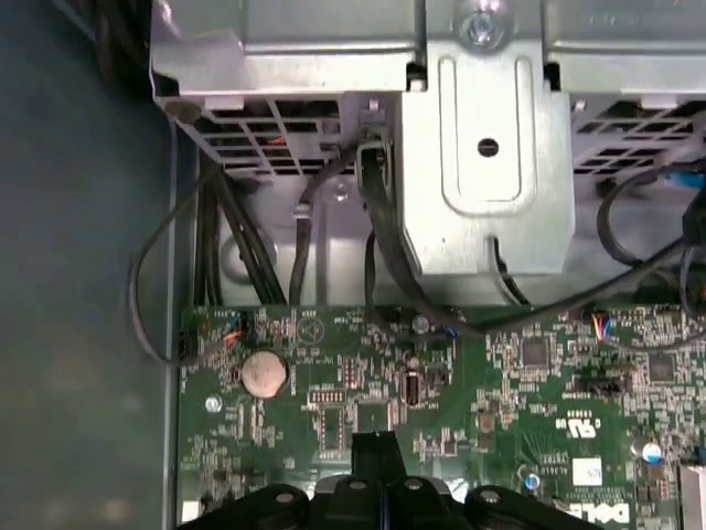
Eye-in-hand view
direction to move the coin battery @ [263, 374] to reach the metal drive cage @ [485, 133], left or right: right
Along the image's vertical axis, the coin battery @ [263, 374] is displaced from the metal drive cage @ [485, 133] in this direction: down.
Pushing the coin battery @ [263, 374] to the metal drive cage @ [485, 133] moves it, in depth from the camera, closer
